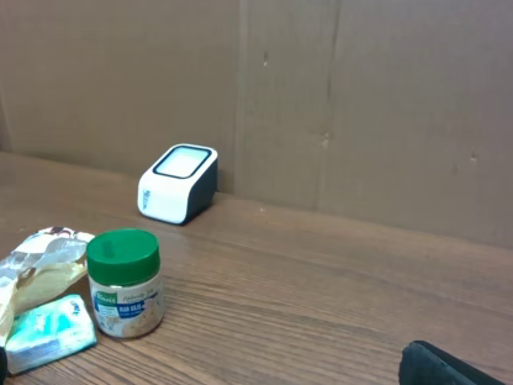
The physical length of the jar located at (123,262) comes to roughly 4.0 in.
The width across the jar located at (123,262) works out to 2.4 in.
